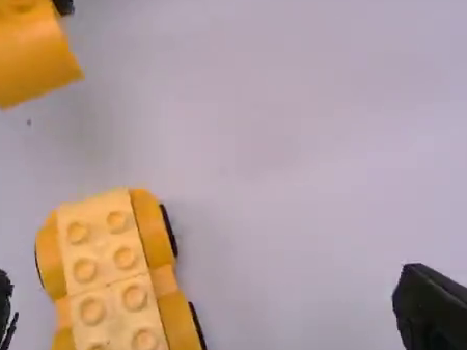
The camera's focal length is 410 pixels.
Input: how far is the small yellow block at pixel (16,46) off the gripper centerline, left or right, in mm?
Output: It comes to 63 mm to the left.
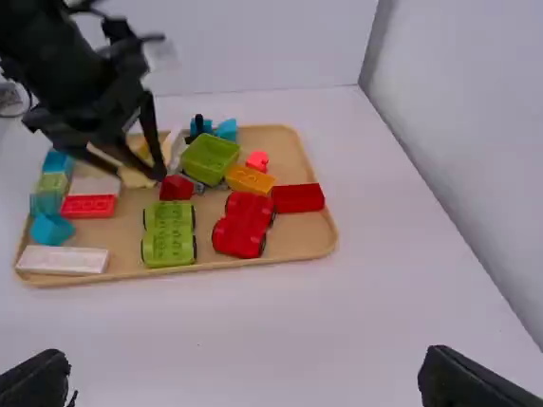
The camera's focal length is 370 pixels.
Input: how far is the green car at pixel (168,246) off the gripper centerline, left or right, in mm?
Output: It comes to 88 mm to the left.
